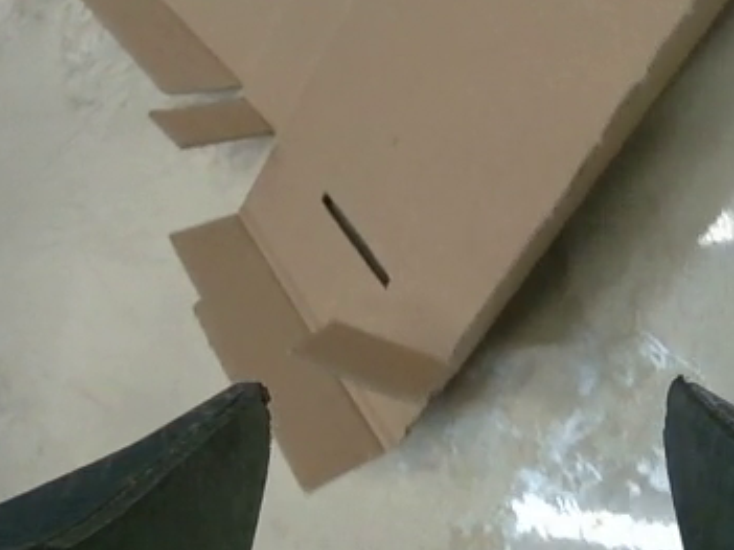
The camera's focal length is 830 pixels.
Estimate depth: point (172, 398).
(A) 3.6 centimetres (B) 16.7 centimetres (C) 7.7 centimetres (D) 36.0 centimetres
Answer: D
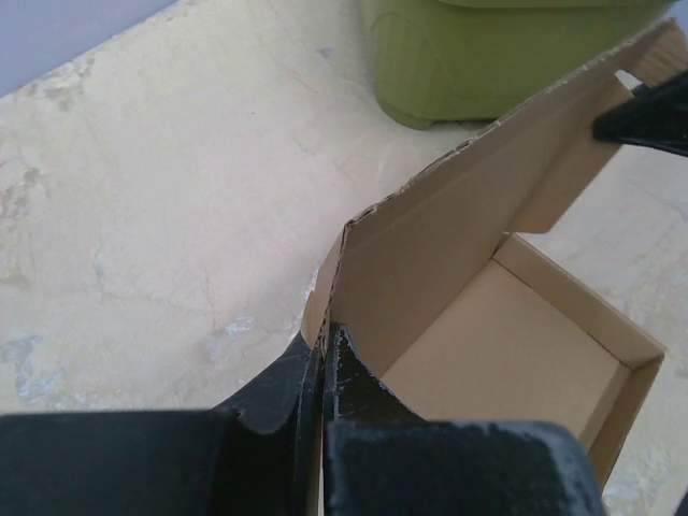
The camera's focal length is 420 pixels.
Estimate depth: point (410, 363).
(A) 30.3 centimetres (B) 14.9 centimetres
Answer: A
